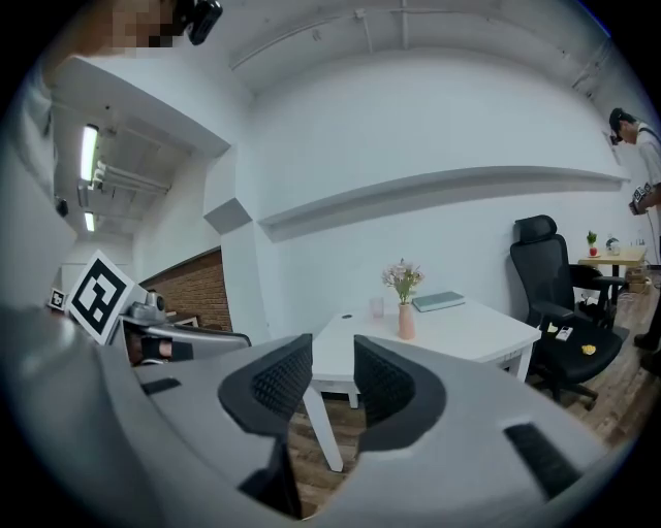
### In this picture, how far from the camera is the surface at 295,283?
112.8 centimetres

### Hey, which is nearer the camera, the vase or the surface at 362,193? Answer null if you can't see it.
the vase

